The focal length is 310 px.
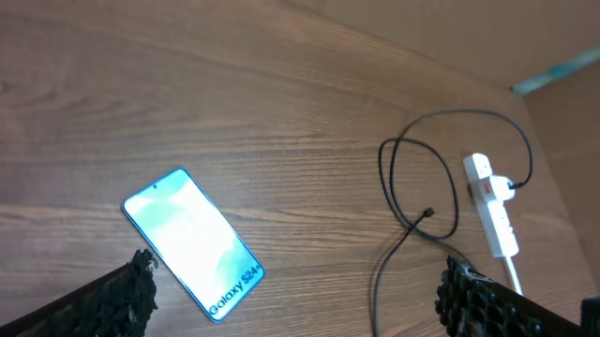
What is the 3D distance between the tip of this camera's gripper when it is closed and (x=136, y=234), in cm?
27.2

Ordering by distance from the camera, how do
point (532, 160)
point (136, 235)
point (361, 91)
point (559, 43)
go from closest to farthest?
point (136, 235)
point (361, 91)
point (559, 43)
point (532, 160)

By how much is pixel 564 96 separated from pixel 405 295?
2.614ft

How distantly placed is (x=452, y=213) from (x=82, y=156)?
22.65 inches

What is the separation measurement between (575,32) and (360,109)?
1.912 ft

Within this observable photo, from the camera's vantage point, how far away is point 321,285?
388mm

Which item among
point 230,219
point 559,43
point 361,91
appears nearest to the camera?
point 230,219

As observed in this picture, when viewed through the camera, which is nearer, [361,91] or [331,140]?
[331,140]

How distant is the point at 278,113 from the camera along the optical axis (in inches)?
17.63

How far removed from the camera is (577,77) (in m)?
0.82

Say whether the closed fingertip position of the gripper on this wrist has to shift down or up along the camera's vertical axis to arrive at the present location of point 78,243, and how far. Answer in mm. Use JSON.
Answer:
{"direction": "down", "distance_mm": 36}

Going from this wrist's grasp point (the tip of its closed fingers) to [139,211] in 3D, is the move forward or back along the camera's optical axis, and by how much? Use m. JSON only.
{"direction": "forward", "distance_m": 0.215}

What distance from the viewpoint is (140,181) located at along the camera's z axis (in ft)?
1.07

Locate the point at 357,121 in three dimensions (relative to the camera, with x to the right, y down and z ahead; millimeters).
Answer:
(98, -83, 525)

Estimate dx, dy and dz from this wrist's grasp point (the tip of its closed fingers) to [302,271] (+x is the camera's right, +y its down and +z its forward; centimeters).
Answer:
(0.3, 9.5, 28.6)

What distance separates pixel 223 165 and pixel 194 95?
0.10m

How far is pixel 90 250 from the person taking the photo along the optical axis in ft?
0.94

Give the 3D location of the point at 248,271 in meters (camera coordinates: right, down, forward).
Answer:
(-0.058, 0.115, 0.342)

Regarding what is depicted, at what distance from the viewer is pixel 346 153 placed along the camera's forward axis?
0.49 m

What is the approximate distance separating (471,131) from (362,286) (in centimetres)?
48.6

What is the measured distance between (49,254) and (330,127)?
1.239 feet

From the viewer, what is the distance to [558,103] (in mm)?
848

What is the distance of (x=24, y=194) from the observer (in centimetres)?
27.6

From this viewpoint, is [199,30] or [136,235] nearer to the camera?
[136,235]

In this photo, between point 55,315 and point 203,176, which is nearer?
point 55,315

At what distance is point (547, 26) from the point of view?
2.184 ft

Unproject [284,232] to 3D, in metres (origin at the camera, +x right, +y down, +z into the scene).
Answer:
(-0.021, 0.081, 0.388)
